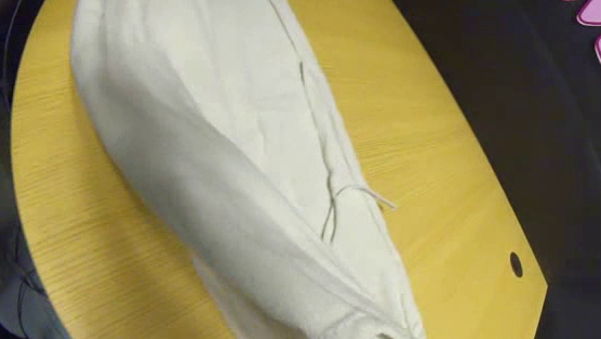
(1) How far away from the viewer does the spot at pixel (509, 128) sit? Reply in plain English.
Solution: Maybe 60.3 cm.
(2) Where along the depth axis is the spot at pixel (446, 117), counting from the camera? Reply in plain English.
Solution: Looks like 63.9 cm.
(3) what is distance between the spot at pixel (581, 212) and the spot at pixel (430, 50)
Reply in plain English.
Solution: Close to 52.0 cm.
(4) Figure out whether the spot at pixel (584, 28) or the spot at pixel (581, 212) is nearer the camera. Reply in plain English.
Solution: The spot at pixel (584, 28) is in front.
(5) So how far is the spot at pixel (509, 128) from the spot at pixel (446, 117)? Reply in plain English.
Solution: Approximately 13.4 cm.
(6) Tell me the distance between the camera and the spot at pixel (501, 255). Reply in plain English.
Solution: That's 53.1 cm.
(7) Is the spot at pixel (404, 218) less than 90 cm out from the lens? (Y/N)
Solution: Y
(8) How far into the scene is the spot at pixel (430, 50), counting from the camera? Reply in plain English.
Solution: I'd say 70.3 cm.
